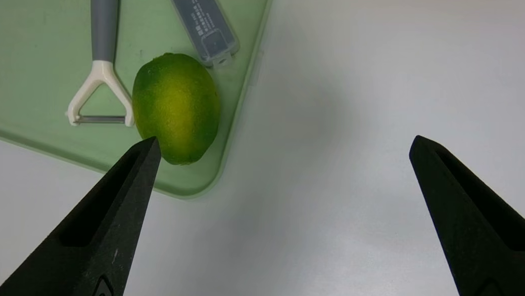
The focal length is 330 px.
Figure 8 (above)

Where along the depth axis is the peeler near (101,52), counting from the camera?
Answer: 11.5 inches
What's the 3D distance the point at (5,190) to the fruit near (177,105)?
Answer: 9.0 inches
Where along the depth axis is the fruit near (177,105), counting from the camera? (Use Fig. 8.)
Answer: 9.0 inches
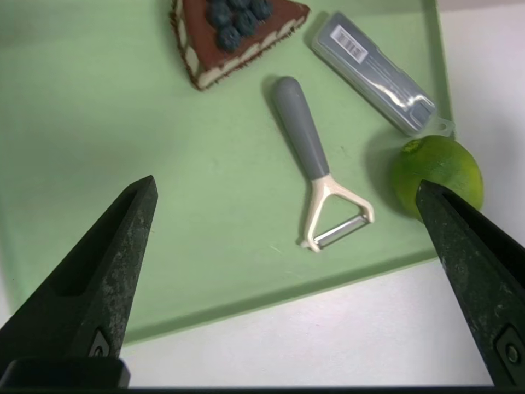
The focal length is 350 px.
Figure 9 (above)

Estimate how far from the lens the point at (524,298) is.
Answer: 2.8 inches
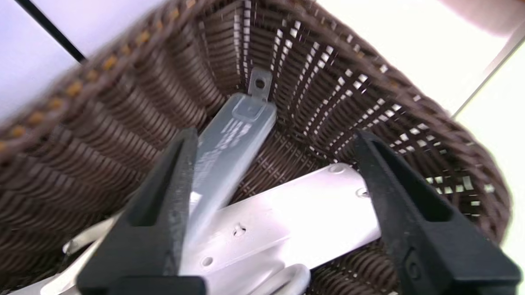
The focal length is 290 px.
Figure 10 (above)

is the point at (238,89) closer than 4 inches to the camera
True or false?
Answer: false
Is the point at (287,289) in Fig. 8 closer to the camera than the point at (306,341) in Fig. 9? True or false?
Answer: true
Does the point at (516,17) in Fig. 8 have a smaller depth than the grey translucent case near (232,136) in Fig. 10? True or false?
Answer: false
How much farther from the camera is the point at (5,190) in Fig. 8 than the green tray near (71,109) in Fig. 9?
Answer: 2.5 inches
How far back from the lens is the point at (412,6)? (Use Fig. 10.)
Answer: 11.6 inches
